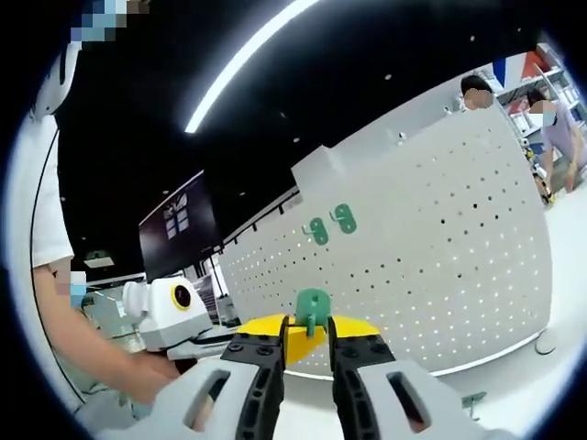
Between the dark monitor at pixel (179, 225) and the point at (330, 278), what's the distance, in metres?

Looks like 0.73 meters.

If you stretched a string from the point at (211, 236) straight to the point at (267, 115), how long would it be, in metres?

About 2.14 meters apart.

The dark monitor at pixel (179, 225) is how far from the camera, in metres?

It's 0.73 meters away.

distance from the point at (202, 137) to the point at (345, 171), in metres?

It comes to 2.16 meters.

